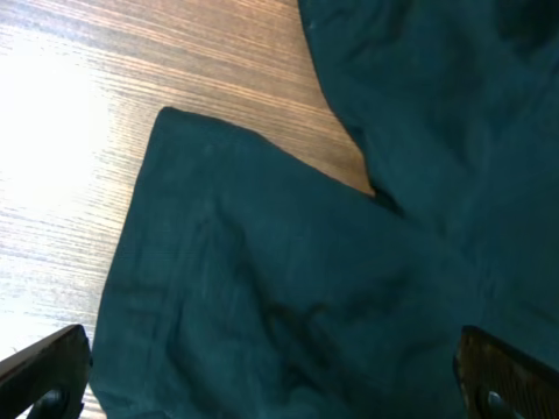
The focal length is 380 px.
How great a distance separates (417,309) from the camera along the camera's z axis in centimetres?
34.0

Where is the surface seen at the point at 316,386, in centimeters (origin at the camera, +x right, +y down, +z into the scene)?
(3.2, 15.3, 32.4)

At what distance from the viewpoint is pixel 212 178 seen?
0.939 feet

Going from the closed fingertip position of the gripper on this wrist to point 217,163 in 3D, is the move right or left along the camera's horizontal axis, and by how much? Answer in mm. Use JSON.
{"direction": "left", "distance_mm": 45}

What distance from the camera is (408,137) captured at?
31.8 centimetres

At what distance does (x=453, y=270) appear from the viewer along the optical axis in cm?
34.5

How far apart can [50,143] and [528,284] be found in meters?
0.429

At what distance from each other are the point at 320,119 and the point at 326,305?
0.154 m

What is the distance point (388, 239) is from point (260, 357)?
146 millimetres

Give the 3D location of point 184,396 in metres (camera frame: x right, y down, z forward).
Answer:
(-0.074, 0.145, 0.290)

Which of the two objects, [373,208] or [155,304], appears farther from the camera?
[373,208]

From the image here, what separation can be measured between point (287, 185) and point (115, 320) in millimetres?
165

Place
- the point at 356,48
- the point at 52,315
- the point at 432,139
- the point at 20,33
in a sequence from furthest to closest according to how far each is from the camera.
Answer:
the point at 432,139 > the point at 356,48 > the point at 52,315 > the point at 20,33

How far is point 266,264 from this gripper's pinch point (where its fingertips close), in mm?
208

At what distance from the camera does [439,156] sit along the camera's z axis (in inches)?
12.86

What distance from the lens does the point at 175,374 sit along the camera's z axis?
0.290 meters

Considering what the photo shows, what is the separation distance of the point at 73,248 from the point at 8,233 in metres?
0.044

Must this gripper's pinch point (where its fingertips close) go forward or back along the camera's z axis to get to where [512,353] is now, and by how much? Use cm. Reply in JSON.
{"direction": "back", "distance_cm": 1.9}

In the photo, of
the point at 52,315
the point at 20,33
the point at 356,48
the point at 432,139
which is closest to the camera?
the point at 20,33

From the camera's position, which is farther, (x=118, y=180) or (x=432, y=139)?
(x=432, y=139)

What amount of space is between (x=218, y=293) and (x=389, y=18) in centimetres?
25.9

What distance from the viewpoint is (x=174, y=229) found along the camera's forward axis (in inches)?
11.18

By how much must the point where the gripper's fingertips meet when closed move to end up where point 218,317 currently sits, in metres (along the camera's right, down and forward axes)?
(-0.046, 0.051, 0.202)

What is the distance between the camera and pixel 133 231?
278mm

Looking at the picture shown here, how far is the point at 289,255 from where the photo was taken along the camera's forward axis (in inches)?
12.09

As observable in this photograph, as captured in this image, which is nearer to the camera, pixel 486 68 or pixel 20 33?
pixel 20 33

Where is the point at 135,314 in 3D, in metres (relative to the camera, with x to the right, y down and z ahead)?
(-0.108, 0.079, 0.282)
